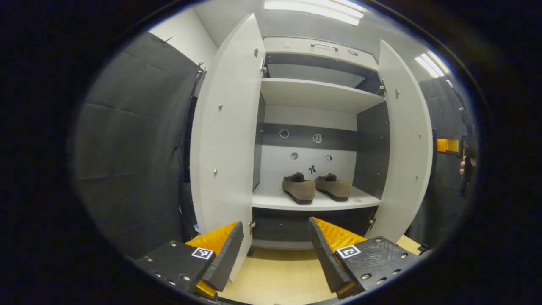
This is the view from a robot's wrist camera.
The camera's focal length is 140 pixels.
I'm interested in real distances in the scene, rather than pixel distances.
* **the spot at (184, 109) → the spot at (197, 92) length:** 14.4 centimeters
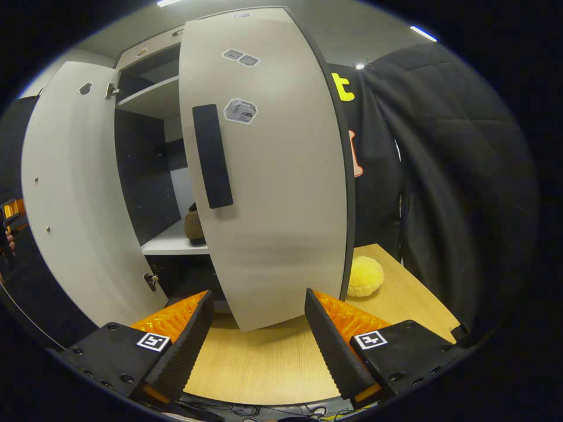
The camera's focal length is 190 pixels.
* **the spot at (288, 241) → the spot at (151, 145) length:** 55.8 centimeters
